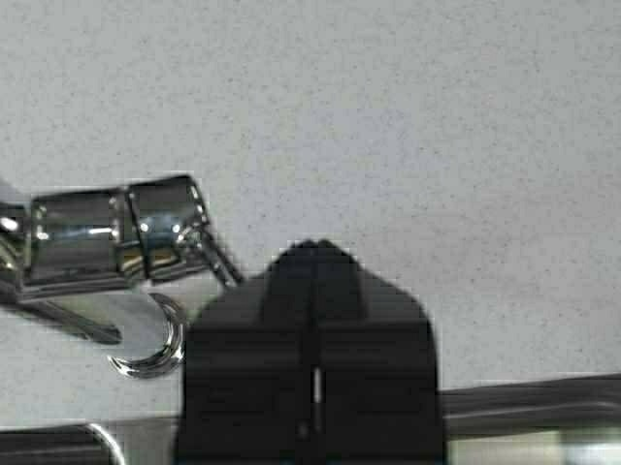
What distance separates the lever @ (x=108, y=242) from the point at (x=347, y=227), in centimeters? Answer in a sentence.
Between the lever @ (x=108, y=242) and the point at (x=347, y=227), the distance is 22 centimeters.
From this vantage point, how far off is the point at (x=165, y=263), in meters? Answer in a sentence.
Measured from the camera, the point at (x=165, y=263) is 0.21 meters away.
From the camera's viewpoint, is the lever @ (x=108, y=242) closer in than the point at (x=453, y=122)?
Yep.
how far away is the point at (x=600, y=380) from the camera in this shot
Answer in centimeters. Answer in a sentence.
From the viewpoint of this photo, the point at (x=600, y=380) is 37 centimeters away.
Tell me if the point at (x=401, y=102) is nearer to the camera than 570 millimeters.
Yep.
